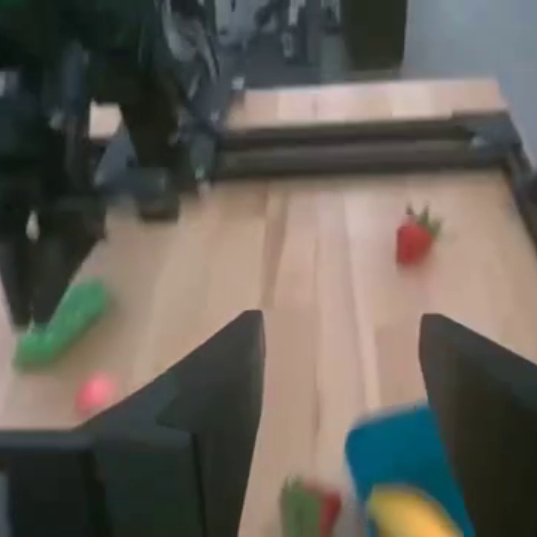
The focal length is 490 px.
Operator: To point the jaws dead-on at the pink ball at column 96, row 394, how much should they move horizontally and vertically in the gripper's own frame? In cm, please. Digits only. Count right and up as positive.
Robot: -14.8, -14.4
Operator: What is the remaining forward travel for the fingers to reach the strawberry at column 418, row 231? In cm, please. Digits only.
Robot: 29.4
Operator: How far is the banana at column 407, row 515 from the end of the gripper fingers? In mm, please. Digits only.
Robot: 200
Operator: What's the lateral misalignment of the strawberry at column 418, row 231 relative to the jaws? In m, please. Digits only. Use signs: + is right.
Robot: 0.091
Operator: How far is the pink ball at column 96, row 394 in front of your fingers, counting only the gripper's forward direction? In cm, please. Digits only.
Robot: 18.4
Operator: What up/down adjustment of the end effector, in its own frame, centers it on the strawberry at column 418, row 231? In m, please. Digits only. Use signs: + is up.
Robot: -0.060
